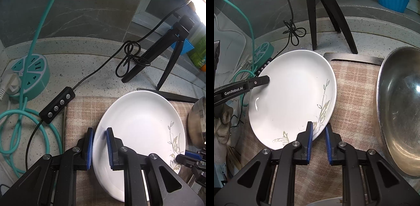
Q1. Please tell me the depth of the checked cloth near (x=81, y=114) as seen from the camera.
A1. 138 mm

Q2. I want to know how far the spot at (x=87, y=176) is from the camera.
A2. 104 mm

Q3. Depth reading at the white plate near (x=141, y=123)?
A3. 151 mm

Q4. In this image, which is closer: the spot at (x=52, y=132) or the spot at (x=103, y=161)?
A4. the spot at (x=103, y=161)

